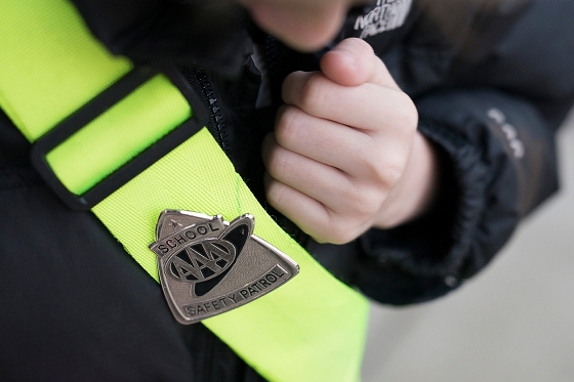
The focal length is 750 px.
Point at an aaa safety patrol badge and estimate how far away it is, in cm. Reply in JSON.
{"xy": [214, 263], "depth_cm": 26.1}
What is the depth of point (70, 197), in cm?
24.1
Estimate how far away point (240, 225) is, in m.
0.255
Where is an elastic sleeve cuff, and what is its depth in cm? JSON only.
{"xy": [442, 219], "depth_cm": 36.3}
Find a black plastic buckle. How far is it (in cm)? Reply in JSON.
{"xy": [131, 164], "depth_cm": 24.4}
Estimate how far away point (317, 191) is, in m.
0.269
